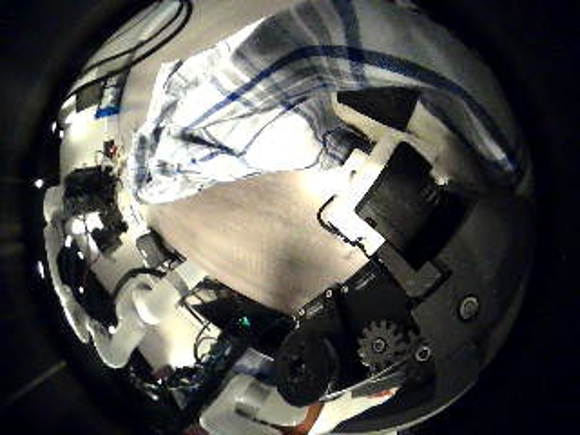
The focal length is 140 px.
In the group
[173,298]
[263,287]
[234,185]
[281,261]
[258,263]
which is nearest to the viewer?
[234,185]

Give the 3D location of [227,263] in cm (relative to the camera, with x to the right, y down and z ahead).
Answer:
(-11.0, 9.5, 24.1)

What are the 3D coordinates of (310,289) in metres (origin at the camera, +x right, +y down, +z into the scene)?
(0.037, 0.108, 0.180)

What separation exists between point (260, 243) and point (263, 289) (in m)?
0.11

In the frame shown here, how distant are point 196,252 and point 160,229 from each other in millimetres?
238

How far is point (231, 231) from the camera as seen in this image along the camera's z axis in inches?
7.63

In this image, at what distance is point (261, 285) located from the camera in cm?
22.5

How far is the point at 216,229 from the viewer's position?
20.9 cm

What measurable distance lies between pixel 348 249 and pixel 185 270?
1.706 ft

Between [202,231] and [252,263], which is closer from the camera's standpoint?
[252,263]

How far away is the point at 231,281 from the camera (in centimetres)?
27.1

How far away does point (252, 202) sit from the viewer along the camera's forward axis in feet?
0.51

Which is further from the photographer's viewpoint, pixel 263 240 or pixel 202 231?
pixel 202 231

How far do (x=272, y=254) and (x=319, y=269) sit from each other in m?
0.06

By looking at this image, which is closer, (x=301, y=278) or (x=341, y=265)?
(x=341, y=265)

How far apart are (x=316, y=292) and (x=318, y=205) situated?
5.22 inches

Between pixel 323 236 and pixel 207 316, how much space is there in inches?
20.97

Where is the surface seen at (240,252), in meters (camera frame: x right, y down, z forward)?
(-0.072, 0.062, 0.208)

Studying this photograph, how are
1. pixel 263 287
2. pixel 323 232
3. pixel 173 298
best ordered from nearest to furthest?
pixel 323 232, pixel 263 287, pixel 173 298

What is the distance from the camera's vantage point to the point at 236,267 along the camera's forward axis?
0.23m

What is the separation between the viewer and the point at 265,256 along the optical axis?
186 millimetres

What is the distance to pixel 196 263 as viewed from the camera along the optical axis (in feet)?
1.05

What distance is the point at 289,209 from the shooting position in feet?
0.46
